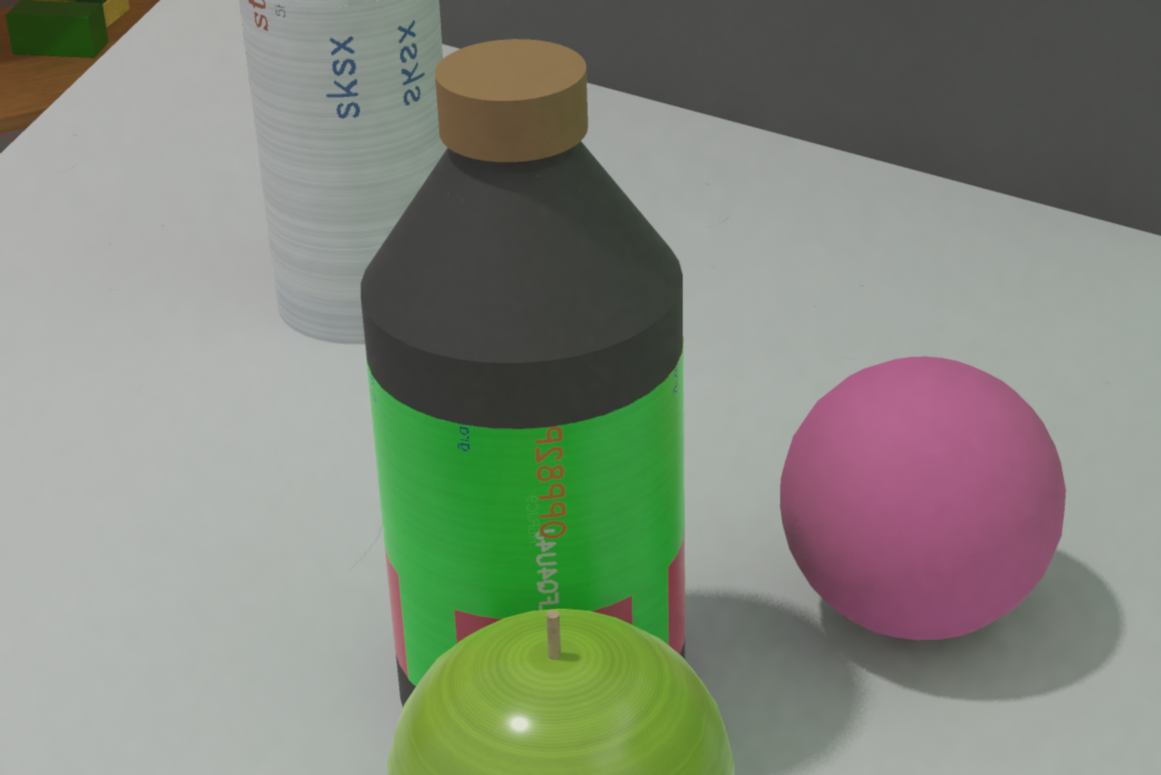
The distance of the ball seen at column 922, row 498 from the bottle seen at column 524, row 372 is about 4 in.
The nearer to the camera, of the point at column 776, row 548 and the point at column 435, row 687, is the point at column 435, row 687.
Measured from the camera, the bottle seen at column 524, row 372 is 16 in away.
The distance from the point at column 1038, row 390 to the point at column 435, row 687 is 10 in.
Seen from the camera, of the point at column 639, row 661 and the point at column 998, row 426 the further one is the point at column 998, row 426.
The estimated distance from the point at column 1160, row 756 to the point at column 201, row 670 is 9 in.
